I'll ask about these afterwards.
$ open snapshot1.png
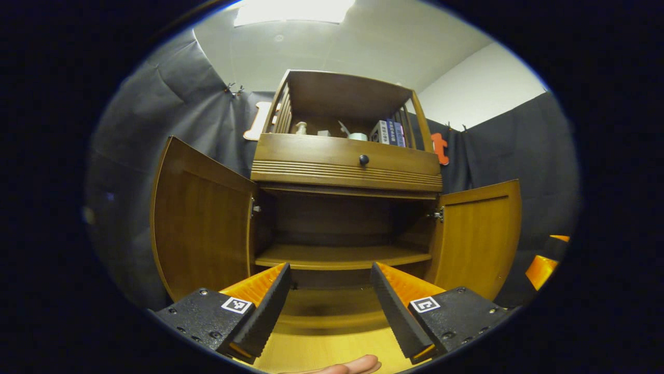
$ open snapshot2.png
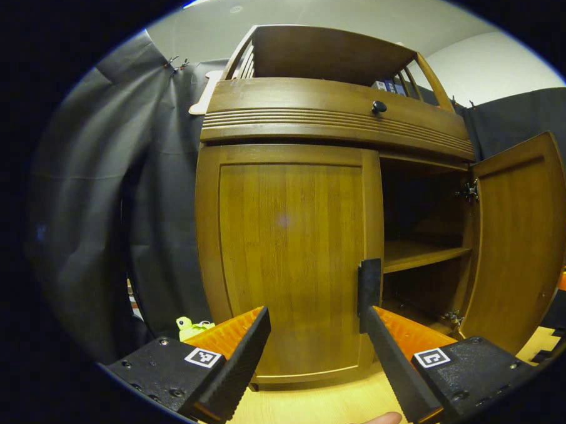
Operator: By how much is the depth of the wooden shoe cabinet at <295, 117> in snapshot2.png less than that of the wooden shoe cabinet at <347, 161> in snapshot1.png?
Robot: 111 mm
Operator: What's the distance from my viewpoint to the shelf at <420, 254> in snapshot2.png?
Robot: 341 mm
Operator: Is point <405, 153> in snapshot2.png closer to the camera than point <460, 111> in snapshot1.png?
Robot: yes
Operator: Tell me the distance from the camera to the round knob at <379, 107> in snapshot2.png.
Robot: 260 mm
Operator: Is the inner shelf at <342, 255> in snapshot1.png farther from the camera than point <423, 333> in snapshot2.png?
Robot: yes
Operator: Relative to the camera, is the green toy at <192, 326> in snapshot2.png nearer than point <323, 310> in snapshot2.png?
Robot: no
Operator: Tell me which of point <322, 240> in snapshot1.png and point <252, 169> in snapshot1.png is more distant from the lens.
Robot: point <322, 240> in snapshot1.png
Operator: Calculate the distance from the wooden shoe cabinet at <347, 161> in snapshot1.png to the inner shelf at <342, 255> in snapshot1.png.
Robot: 330 mm
